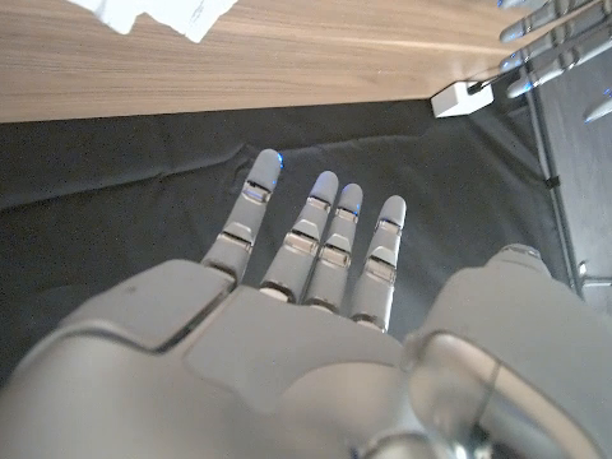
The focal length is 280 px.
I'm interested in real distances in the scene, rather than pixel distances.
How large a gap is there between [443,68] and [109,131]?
531 mm

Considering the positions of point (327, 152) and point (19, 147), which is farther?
point (327, 152)

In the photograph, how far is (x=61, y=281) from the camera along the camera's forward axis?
1.225ft

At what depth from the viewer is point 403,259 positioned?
527 mm

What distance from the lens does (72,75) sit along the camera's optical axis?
12.13 inches

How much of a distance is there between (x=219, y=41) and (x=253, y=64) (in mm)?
54

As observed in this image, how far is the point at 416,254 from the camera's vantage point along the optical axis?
0.537 meters

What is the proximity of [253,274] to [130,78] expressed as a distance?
258 millimetres

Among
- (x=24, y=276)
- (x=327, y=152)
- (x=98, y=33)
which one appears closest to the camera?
(x=98, y=33)

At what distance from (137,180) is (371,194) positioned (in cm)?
36.0

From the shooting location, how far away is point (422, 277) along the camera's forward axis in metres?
0.537

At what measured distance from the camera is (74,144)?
1.279ft

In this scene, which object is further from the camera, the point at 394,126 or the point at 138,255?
the point at 394,126

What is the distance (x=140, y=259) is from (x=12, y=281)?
12.1 cm

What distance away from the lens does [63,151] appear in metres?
0.386

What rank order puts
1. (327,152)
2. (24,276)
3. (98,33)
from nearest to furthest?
1. (98,33)
2. (24,276)
3. (327,152)

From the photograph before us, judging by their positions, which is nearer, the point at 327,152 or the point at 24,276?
the point at 24,276

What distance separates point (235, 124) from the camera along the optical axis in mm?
454

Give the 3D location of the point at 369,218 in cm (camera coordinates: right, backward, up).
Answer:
(11.9, -51.2, 1.8)

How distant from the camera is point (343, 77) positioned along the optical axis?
43.7cm

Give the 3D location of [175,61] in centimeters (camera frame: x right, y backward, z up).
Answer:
(-13.3, -32.1, 16.1)

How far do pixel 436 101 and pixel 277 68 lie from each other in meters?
0.406

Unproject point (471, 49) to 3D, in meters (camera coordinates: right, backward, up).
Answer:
(0.278, -0.452, 0.279)
